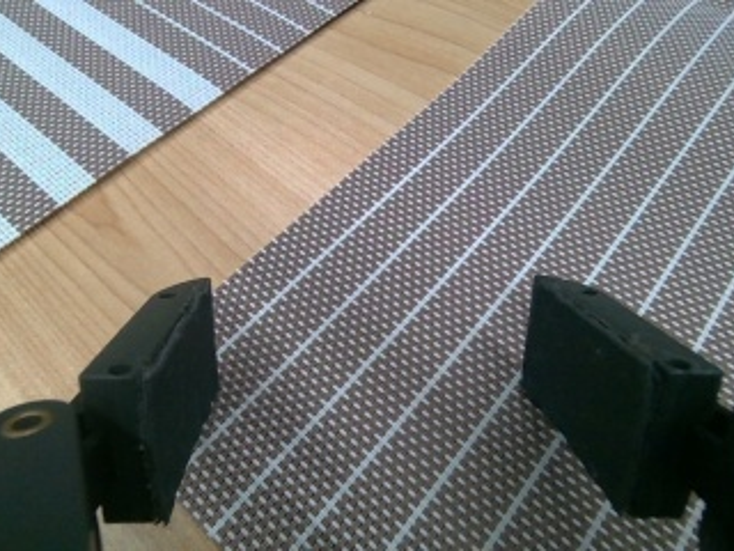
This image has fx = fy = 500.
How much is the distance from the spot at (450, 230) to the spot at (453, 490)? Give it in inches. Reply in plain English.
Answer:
The segment joining the spot at (450, 230) and the spot at (453, 490) has a length of 2.5 in.
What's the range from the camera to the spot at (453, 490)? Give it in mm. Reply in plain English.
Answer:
The z-distance from the camera to the spot at (453, 490) is 101 mm.
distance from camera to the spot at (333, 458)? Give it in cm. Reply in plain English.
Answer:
The spot at (333, 458) appears at a camera distance of 10.3 cm.
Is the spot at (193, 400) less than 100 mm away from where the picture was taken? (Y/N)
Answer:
Y
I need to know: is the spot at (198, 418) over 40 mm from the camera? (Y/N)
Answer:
Y
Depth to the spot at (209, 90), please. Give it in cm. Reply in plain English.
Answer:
In camera coordinates, the spot at (209, 90) has a depth of 15.4 cm.
